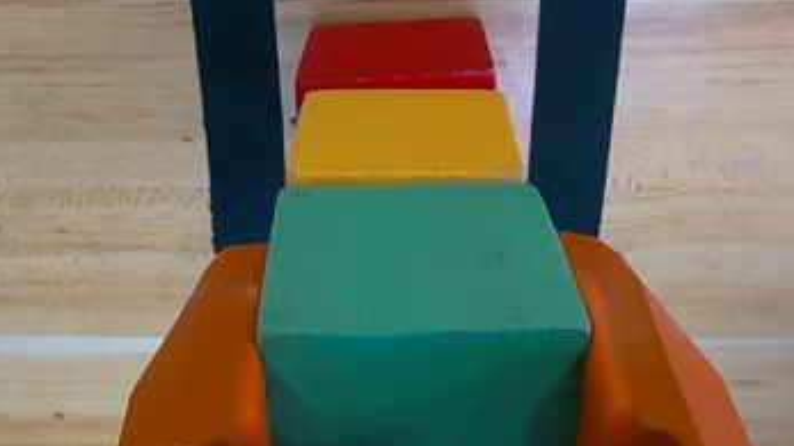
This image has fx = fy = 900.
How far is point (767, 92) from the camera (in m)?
0.217
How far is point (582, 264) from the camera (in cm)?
12.9
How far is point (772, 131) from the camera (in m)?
0.221
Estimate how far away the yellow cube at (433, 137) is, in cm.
15.3
